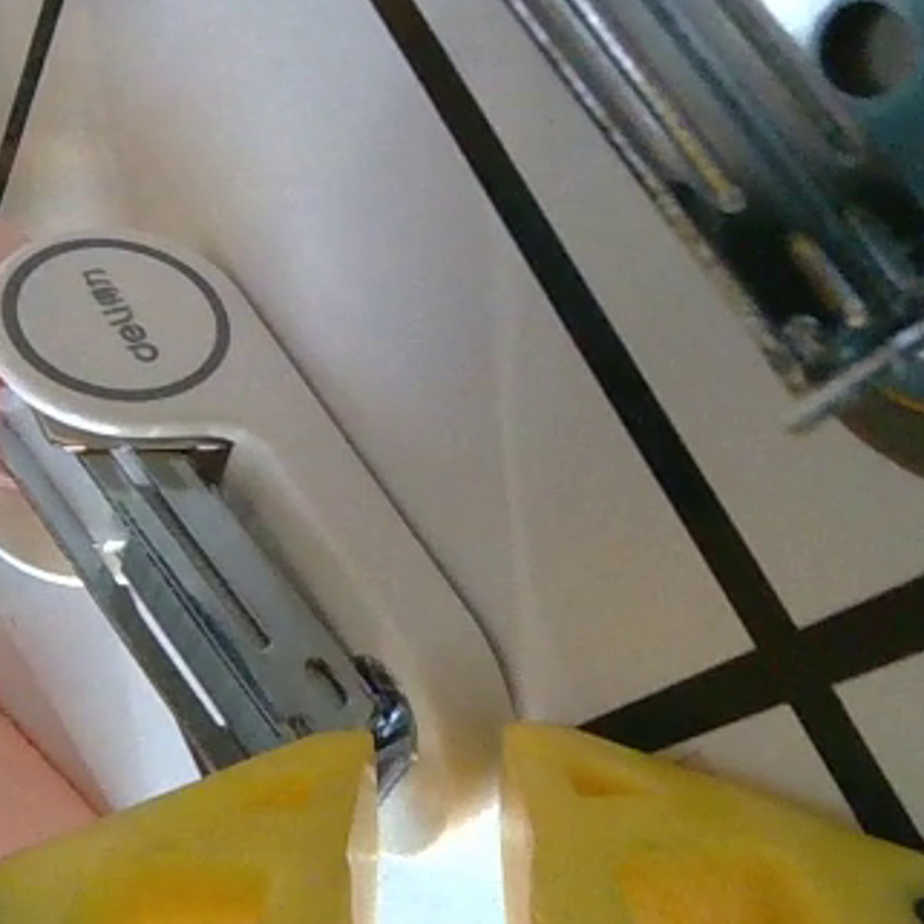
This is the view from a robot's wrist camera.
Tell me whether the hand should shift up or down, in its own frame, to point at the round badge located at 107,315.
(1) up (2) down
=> 1
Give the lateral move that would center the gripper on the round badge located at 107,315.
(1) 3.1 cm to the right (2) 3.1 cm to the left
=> 2
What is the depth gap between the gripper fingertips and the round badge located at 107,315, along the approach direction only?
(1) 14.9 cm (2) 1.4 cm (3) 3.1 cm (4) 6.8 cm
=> 3
